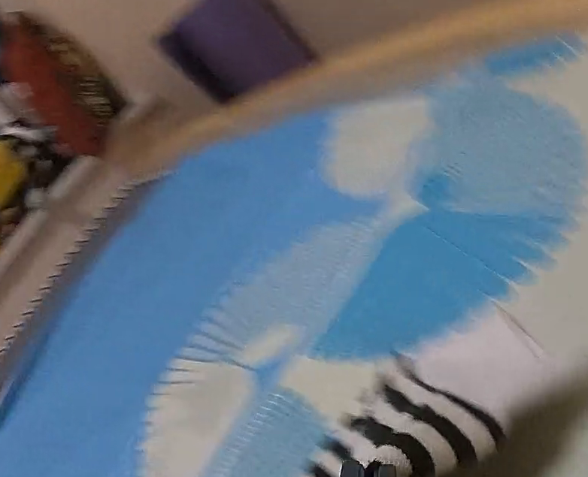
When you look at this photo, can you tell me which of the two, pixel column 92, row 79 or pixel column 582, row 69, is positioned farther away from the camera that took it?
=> pixel column 92, row 79
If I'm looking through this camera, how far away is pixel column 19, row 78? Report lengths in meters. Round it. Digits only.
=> 1.21
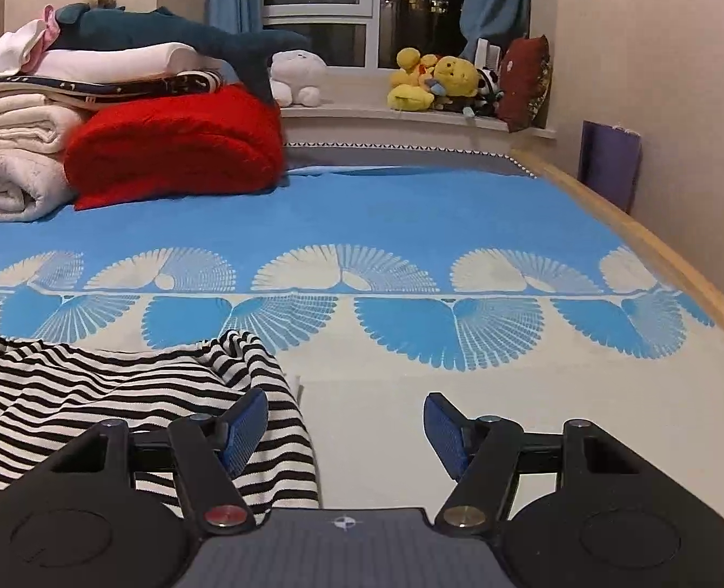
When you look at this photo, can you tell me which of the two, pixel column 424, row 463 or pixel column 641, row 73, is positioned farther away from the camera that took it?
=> pixel column 641, row 73
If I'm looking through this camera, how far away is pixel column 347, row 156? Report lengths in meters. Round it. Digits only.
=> 1.25
